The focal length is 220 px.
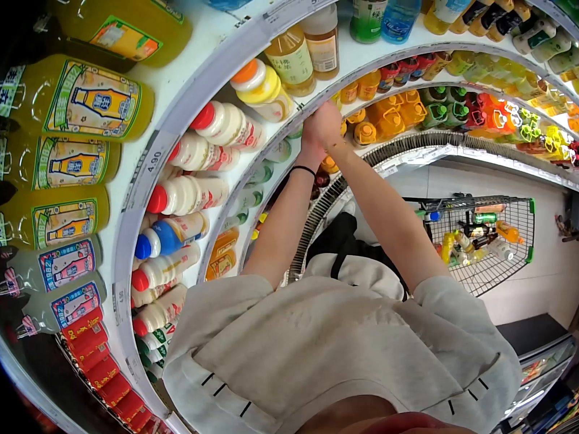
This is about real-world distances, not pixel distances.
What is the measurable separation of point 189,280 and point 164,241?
0.731ft

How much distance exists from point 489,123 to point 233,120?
107.9cm

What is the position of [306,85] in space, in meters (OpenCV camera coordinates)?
(0.027, -0.241, 0.357)

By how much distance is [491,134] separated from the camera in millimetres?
739

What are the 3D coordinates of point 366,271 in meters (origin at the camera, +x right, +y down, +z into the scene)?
(0.201, 0.146, 0.553)

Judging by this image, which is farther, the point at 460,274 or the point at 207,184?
the point at 460,274

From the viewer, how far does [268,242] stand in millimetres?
437

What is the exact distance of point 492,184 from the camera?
1.19m

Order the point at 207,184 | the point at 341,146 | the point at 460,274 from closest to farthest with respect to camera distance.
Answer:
the point at 207,184 → the point at 341,146 → the point at 460,274

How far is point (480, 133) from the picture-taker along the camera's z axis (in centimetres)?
79.0

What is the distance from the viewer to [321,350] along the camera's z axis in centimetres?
20.8

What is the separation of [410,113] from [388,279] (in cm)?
66.5

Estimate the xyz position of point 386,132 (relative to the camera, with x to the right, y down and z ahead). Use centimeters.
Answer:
(38.5, -34.2, 79.3)

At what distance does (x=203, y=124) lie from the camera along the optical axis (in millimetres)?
257

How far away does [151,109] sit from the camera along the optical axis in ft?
0.54

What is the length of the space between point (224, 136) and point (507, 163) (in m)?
1.53

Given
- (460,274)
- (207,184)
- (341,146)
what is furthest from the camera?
(460,274)

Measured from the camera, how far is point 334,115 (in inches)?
17.73

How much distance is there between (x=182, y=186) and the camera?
323mm

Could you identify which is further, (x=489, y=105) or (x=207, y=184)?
(x=489, y=105)

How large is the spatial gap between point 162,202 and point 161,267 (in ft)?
0.52

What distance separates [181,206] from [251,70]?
224 mm
